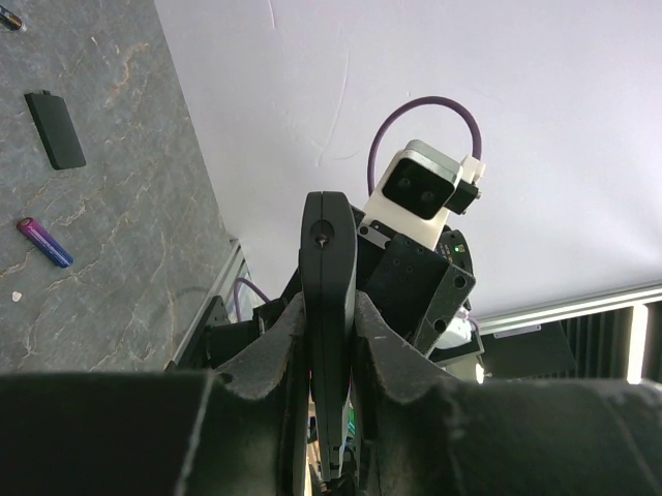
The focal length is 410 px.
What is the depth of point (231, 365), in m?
0.083
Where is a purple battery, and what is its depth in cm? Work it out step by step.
Position in the image: (28, 226)
Opposite edges: (22, 220), (68, 265)
Apparent size = √((68 − 22)² + (265 − 220)²) = 64 px
Real size ≈ 4.2 cm
Depth = focal length × real size ÷ apparent size = 410 × 4.2 ÷ 64 = 26.9 cm
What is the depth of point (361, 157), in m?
0.739
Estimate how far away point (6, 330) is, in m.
0.241
